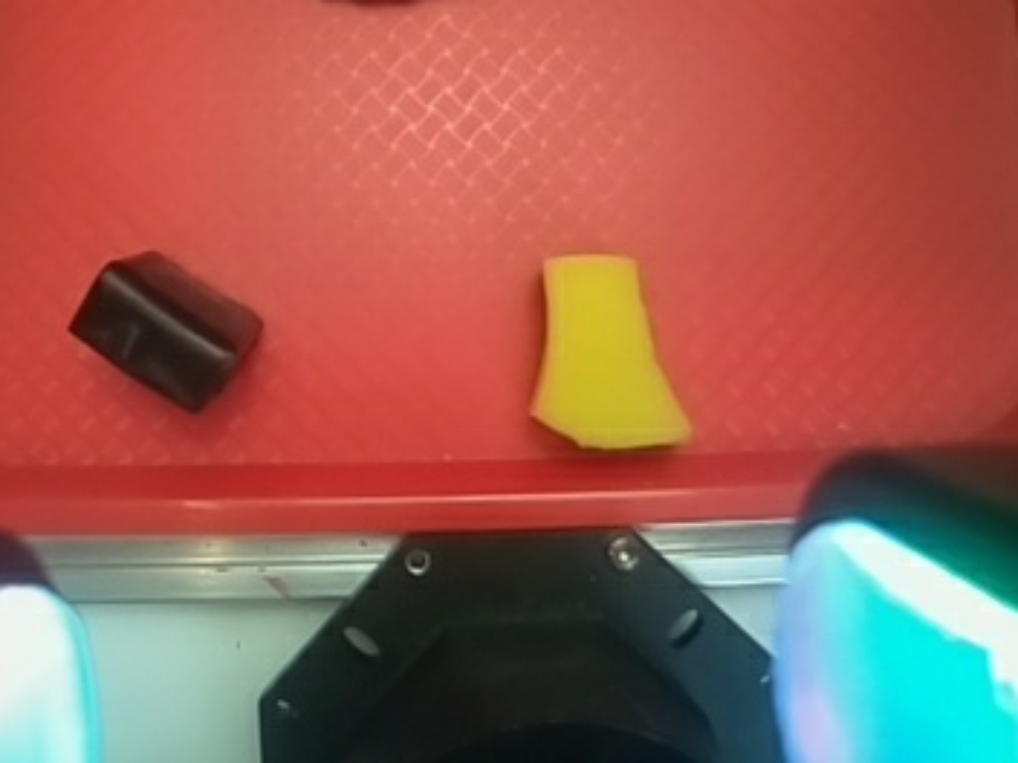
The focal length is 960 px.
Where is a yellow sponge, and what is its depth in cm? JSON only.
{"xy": [602, 356], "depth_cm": 28.1}
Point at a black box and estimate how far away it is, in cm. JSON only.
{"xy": [166, 328], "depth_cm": 24.9}
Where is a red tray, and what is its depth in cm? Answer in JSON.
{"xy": [441, 484], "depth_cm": 27.7}
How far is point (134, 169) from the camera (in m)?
0.298
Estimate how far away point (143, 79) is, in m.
0.300
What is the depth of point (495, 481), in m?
0.279
